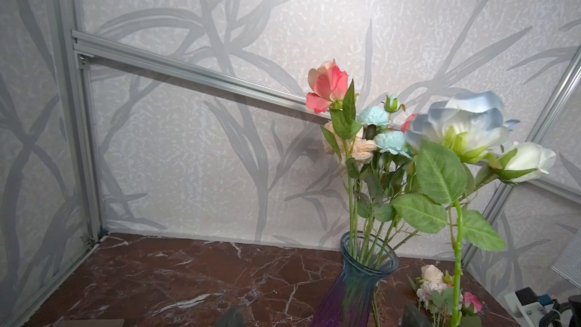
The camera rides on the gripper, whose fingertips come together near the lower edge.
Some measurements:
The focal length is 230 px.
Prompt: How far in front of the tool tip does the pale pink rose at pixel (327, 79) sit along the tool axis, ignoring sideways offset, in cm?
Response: 31.0

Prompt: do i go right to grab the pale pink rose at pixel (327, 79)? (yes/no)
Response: Yes

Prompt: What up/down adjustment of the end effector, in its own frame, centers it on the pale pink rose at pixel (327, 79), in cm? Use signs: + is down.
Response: -7.3

